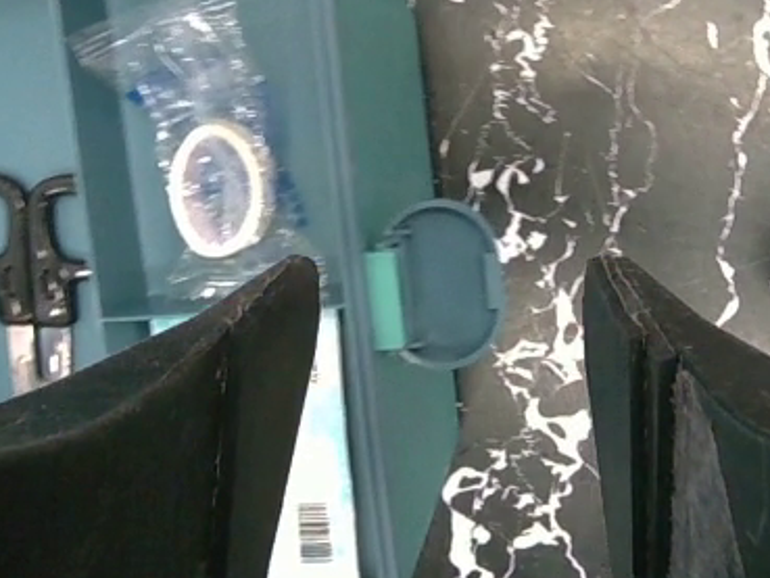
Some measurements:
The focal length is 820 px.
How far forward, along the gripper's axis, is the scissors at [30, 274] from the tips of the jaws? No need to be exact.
About 2in.
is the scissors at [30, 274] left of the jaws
Yes.
